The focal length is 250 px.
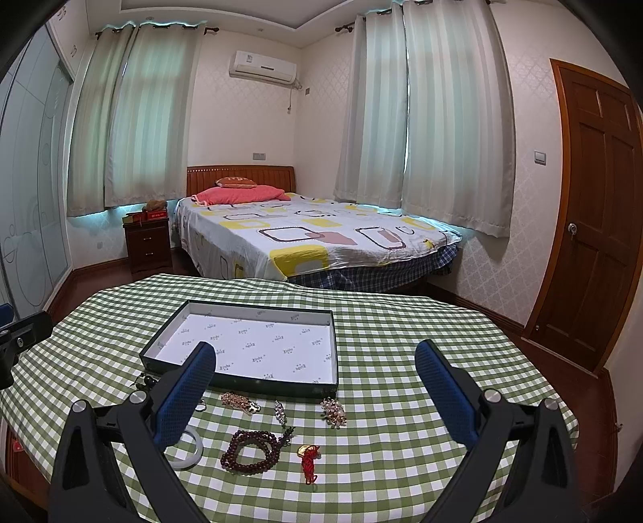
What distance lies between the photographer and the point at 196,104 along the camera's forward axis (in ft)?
6.464

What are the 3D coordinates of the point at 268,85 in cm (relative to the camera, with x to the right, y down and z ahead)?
(-55.5, -236.8, 236.0)

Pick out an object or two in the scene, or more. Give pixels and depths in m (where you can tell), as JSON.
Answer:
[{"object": "red tassel charm", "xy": [308, 459], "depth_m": 0.231}, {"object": "dark red bead bracelet", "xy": [251, 450]}, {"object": "wooden door", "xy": [594, 209]}, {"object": "pinkish chain", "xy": [240, 402]}]

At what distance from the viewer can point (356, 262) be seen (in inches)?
37.68

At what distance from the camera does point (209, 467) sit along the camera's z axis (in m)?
0.206

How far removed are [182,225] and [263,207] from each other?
772mm

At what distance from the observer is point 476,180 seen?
128.5 cm

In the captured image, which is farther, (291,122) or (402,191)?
(291,122)

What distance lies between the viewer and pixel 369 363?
1.354 feet

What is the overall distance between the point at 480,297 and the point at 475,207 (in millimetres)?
647

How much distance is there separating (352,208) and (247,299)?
5.327ft

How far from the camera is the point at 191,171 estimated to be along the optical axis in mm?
2206

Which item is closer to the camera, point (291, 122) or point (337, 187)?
point (337, 187)

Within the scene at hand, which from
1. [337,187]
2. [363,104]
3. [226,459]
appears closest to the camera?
[226,459]

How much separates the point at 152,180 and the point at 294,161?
178.4 cm

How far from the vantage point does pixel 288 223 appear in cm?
121.1

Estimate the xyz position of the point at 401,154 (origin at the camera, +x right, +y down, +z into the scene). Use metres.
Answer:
(0.713, -0.983, 1.734)

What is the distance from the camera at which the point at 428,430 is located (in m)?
0.270
